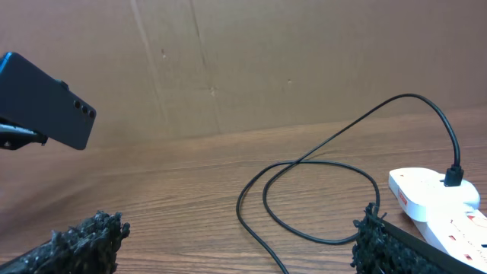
the white adapter at (440,206) horizontal offset from tool tip	right by 21 centimeters
end effector tip to the black plug at (453,176) distance	28 centimeters
the white adapter at (440,206) distance from lens	26 centimeters
